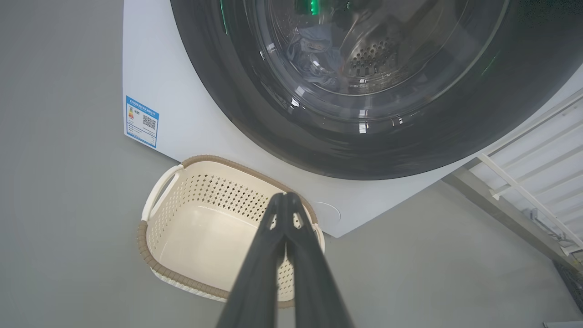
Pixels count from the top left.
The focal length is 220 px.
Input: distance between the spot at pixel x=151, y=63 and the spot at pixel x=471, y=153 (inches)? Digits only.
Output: 19.7
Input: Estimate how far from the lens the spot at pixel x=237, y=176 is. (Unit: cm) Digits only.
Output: 44.2
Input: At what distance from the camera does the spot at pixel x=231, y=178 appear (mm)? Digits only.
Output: 444
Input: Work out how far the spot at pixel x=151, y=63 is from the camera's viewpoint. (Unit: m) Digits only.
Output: 0.337
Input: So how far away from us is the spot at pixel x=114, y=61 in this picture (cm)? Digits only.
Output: 57.1
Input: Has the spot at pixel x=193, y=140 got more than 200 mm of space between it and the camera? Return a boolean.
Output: True
